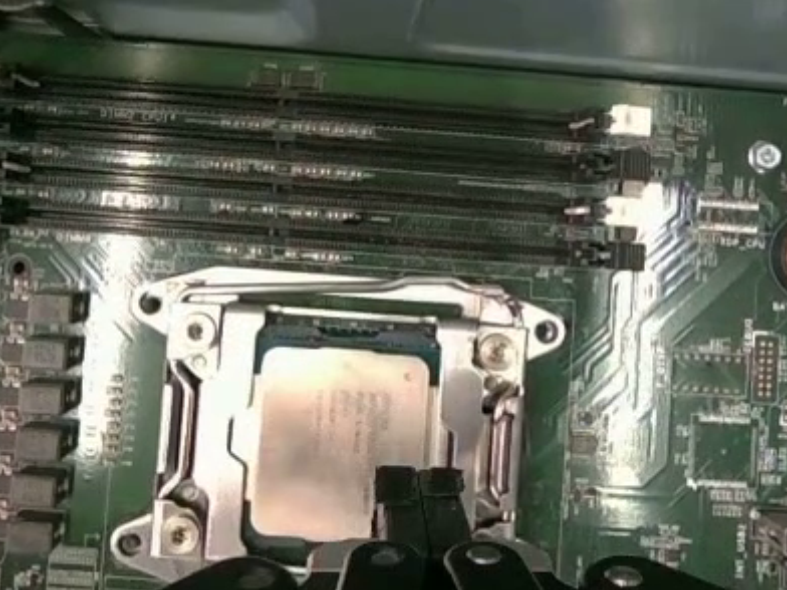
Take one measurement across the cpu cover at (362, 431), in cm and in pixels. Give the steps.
True size ~ 8.4 cm
Edge pixels: (160, 420), (523, 440)
Size in pixels = sqrt((523 - 160)**2 + (440 - 420)**2) = 364 px
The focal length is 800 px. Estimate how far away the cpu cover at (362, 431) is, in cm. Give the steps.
Distance = focal length * true size / size in pixels = 800 * 8.4 / 364 = 18.5 cm
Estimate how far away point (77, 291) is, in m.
0.185
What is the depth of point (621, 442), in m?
0.190
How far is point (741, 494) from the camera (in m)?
0.190
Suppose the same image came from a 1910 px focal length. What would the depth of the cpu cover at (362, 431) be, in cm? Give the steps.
Distance = focal length * true size / size in pixels = 1910 * 8.4 / 364 = 44.1 cm
